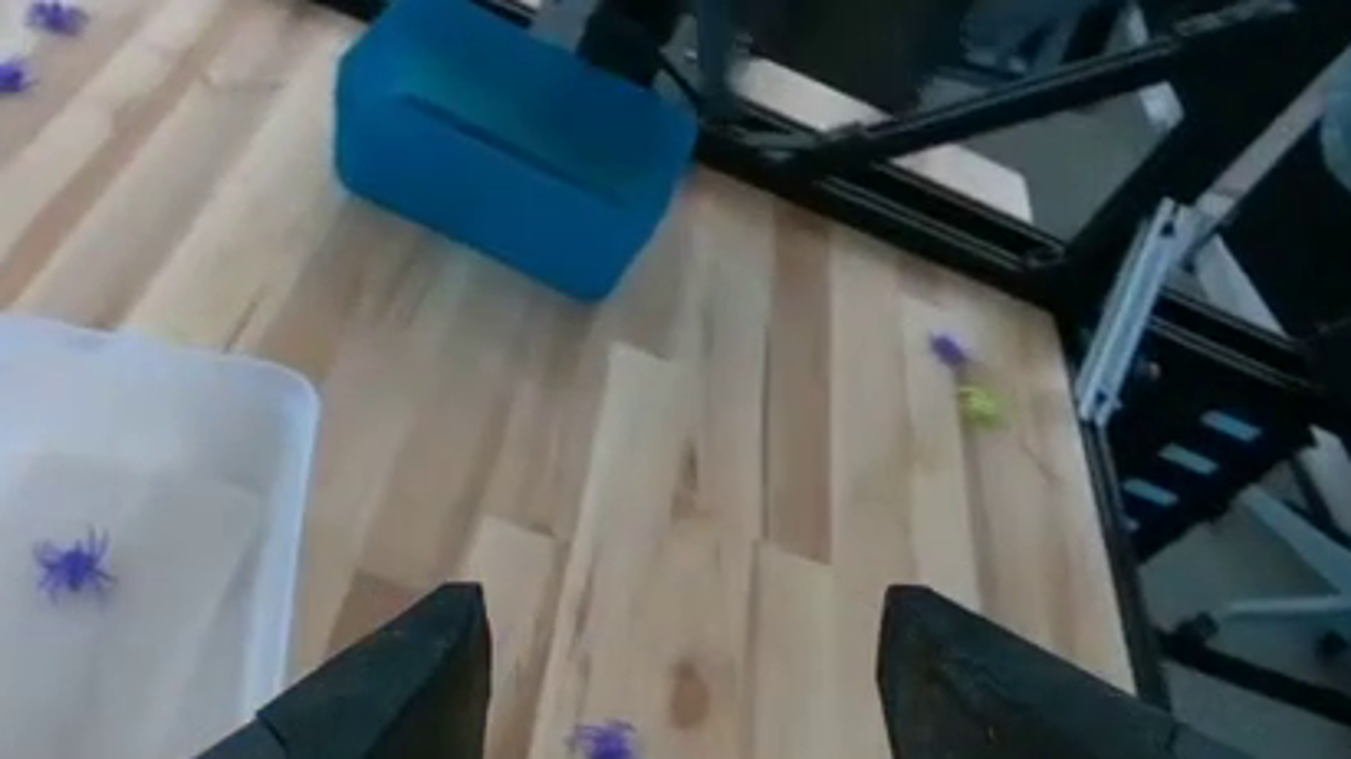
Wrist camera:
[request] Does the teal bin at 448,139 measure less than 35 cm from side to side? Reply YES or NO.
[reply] YES.
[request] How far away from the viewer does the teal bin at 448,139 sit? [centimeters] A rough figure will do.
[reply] About 54 cm.
